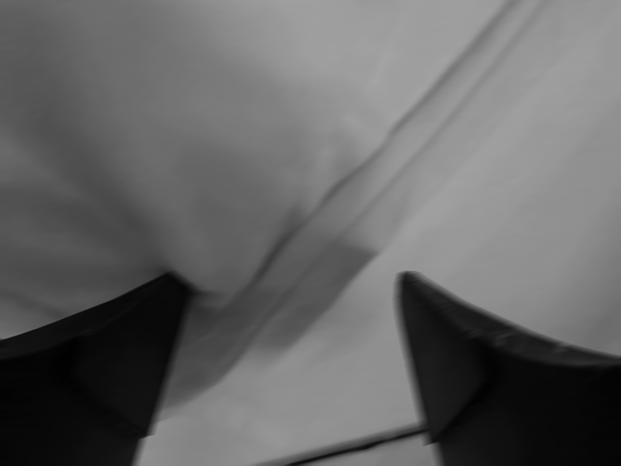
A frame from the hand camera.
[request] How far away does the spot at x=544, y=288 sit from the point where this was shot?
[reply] 27.1 centimeters
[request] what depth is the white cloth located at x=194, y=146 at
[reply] 12.3 centimeters
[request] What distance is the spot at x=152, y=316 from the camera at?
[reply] 11.8 centimeters
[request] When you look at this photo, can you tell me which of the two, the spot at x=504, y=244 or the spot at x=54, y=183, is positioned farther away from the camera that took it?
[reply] the spot at x=504, y=244
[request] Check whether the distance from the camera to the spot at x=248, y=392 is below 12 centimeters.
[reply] no
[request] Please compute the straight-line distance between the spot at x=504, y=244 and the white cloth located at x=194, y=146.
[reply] 18.4 centimeters
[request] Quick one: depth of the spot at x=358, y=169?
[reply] 15.2 centimeters
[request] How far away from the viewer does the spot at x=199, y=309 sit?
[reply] 16.2 centimeters
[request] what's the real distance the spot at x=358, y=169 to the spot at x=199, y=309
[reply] 8.8 centimeters
